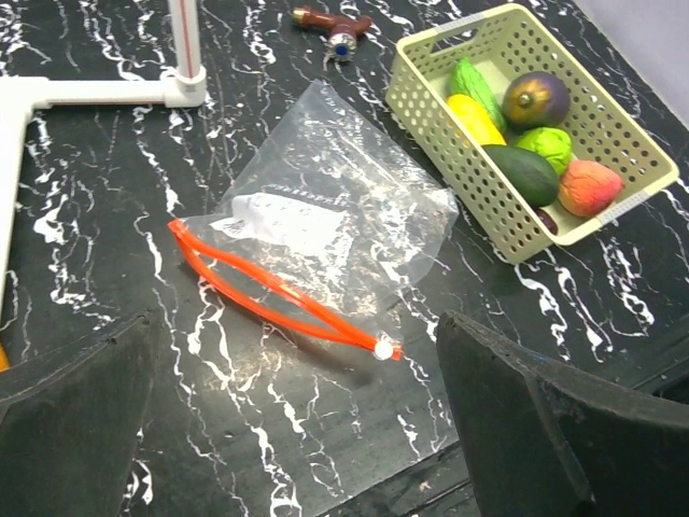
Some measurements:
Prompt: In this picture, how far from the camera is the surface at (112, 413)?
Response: 0.107m

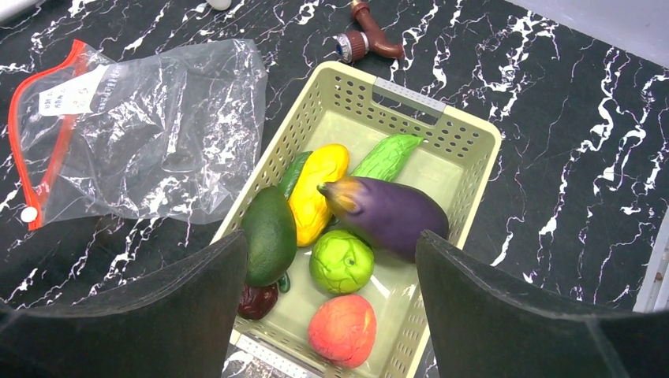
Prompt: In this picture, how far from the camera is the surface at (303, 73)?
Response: 0.473m

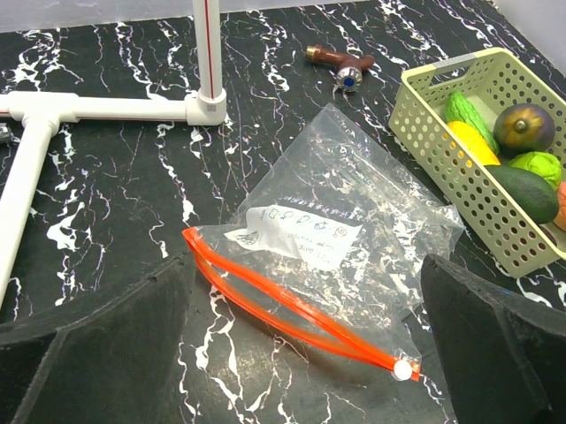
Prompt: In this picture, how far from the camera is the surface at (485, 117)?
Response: 0.574m

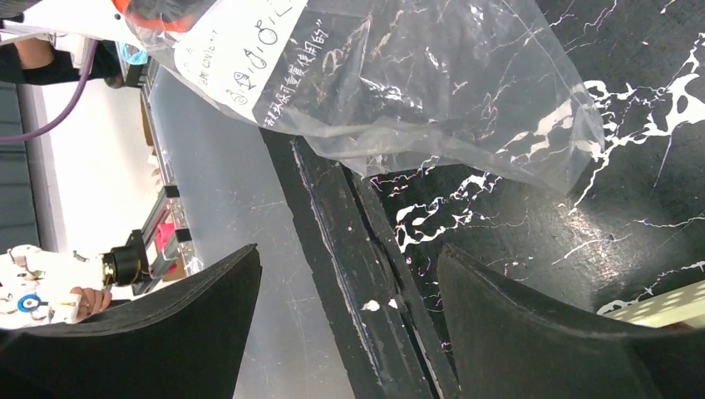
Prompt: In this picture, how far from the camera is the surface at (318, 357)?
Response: 0.486m

